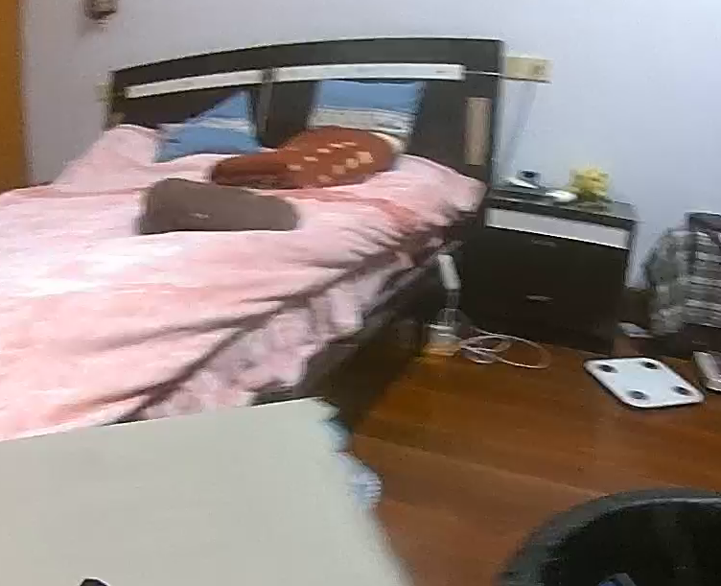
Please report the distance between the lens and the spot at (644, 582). 33.3 centimetres.
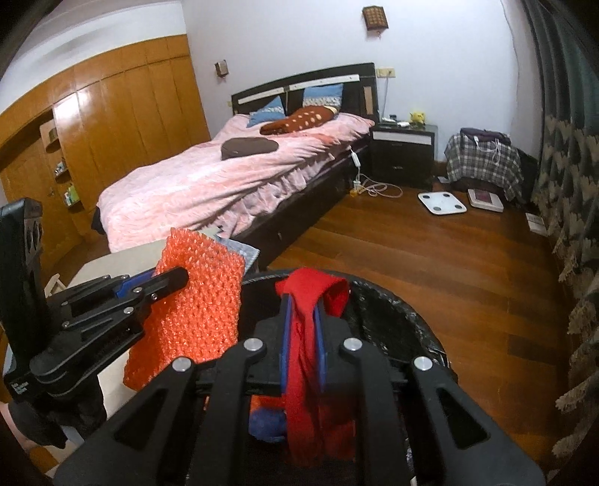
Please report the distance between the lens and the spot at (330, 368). 7.0 centimetres.
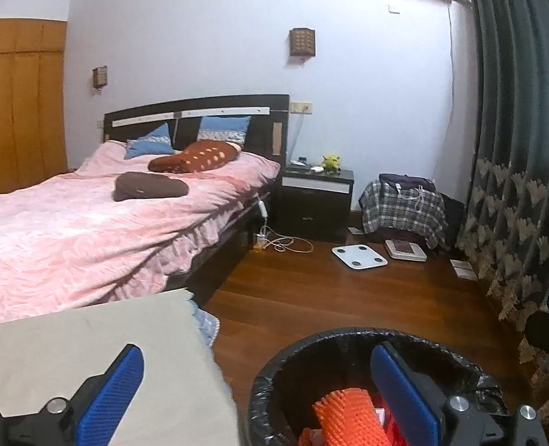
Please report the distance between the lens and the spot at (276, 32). 190.9 centimetres.
